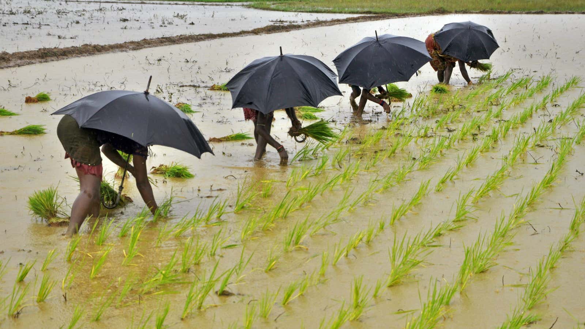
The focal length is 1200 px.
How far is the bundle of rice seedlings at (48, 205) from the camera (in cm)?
814.1
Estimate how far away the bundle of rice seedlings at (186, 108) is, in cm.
1511.7
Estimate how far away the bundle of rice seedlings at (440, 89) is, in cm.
1857.8
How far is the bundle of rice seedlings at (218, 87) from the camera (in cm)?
1853.1
